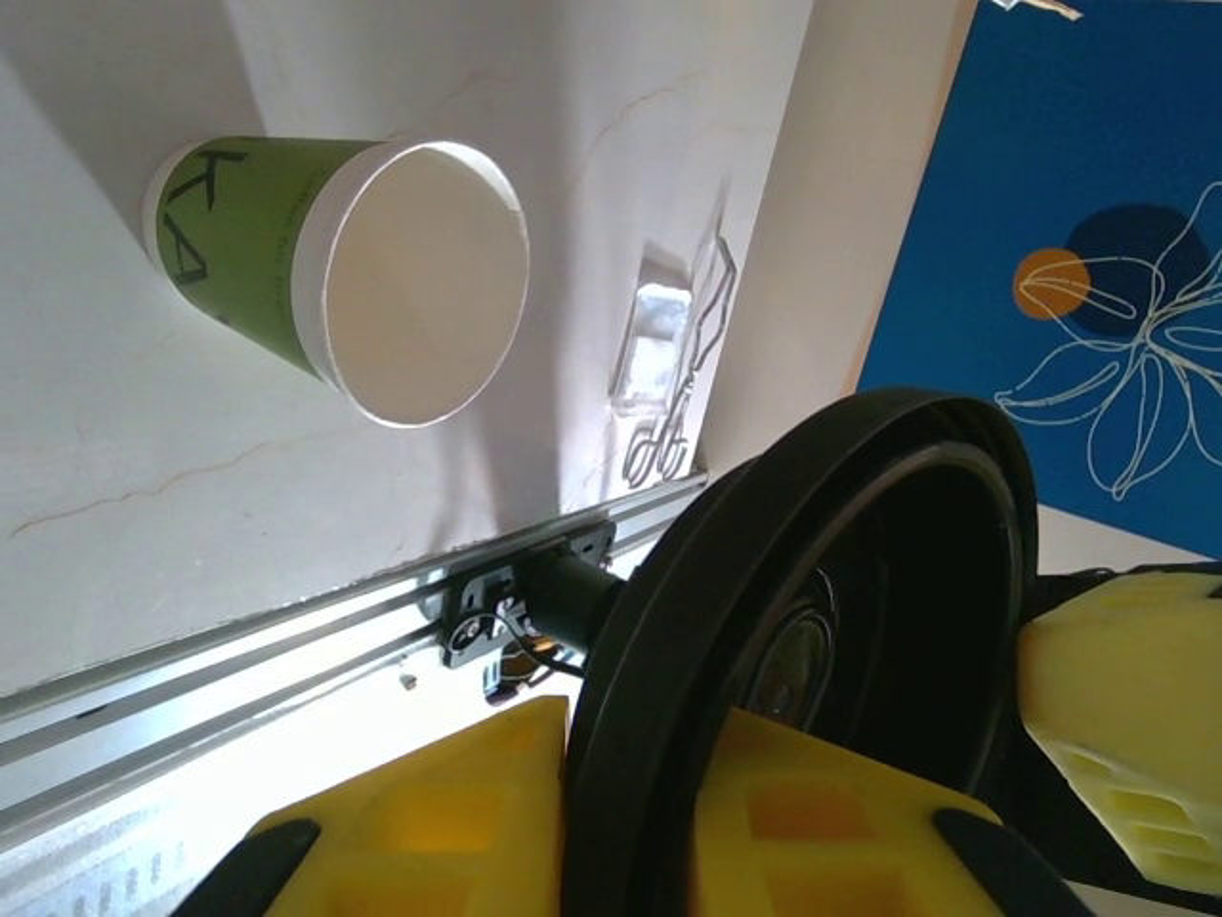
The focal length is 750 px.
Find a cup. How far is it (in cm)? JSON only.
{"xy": [287, 239], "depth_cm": 20.3}
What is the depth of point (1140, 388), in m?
0.630
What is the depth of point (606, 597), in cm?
52.0
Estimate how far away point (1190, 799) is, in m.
0.110
